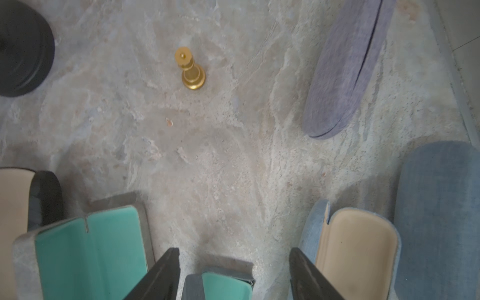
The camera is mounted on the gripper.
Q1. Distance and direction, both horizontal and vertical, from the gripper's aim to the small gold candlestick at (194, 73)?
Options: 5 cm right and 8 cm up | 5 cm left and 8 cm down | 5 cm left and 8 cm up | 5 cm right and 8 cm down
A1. 5 cm left and 8 cm up

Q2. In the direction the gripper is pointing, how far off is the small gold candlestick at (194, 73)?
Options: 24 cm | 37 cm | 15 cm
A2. 15 cm

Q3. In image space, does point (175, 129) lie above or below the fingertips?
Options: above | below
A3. above

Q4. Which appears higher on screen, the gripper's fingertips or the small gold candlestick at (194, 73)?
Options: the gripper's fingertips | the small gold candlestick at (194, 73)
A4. the small gold candlestick at (194, 73)

